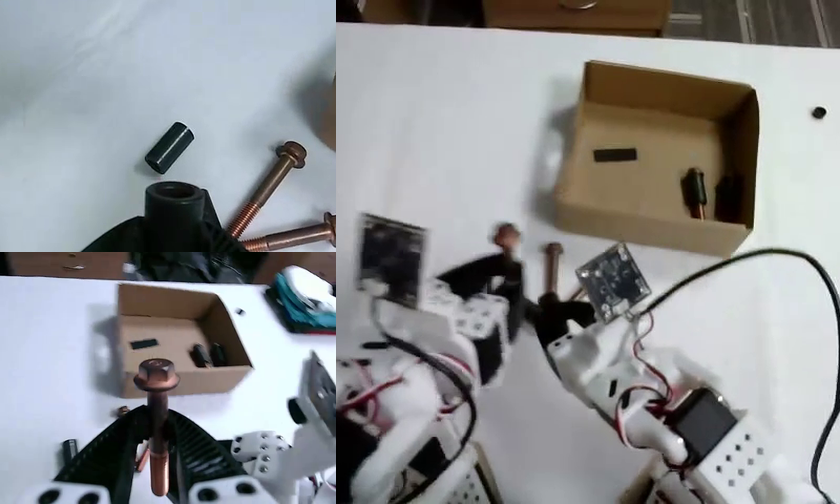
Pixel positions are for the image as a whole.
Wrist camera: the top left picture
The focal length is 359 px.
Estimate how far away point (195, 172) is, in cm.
24.4
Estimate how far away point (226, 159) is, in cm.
24.7
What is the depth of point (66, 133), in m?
0.271
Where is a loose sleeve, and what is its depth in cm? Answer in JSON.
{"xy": [169, 146], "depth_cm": 24.0}
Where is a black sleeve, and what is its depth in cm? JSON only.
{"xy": [174, 205], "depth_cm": 11.9}
